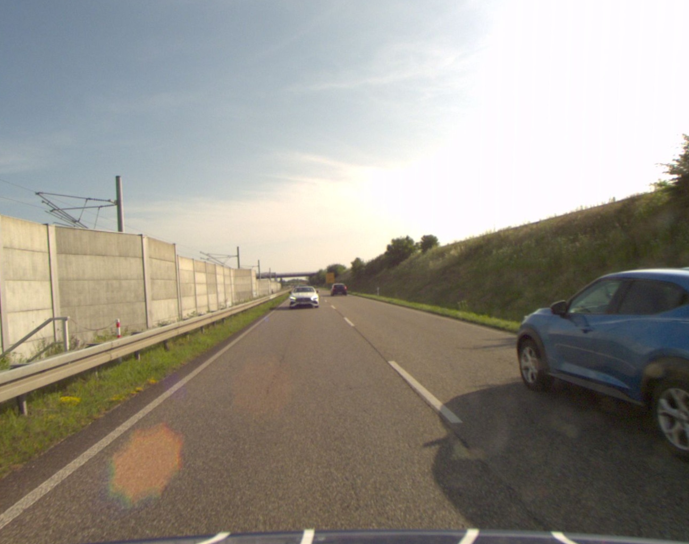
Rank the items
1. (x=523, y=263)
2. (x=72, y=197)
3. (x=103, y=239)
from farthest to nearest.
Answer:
1. (x=523, y=263)
2. (x=72, y=197)
3. (x=103, y=239)

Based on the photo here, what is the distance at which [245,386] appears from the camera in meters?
8.00

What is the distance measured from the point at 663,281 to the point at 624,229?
7037 millimetres

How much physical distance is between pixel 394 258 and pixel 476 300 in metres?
43.4

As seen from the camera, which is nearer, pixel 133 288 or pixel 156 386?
pixel 156 386

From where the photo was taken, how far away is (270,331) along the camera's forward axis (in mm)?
16883

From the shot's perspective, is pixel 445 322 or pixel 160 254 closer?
pixel 445 322

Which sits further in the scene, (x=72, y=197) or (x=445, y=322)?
(x=72, y=197)

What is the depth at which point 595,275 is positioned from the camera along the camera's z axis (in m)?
18.4

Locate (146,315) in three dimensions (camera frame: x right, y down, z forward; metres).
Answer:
(-9.11, 2.02, 21.36)

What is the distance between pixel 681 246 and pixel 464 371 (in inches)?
418

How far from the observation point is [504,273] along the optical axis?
27.9 meters

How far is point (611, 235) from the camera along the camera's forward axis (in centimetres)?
2155

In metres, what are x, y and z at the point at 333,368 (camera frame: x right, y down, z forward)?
(-0.27, 1.94, 9.61)

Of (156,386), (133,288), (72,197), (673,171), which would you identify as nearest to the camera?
(156,386)

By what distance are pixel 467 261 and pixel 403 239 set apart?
33.9m

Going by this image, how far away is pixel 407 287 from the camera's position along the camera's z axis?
158ft

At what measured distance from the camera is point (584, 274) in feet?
63.6

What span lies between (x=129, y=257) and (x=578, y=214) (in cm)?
2302

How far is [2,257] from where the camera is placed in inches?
550

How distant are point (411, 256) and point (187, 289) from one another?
106ft

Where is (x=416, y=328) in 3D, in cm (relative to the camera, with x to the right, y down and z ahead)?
(241, 198, 1701)

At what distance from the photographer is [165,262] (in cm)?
2445
